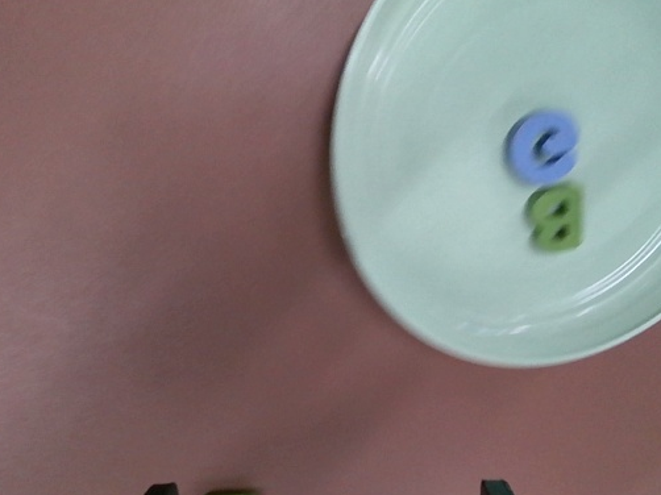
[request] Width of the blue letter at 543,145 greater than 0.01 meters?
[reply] yes
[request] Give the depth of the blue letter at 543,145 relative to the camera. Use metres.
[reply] 0.217 meters
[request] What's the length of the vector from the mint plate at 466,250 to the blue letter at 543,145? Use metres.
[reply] 0.056 meters
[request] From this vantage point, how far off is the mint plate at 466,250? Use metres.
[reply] 0.239 meters
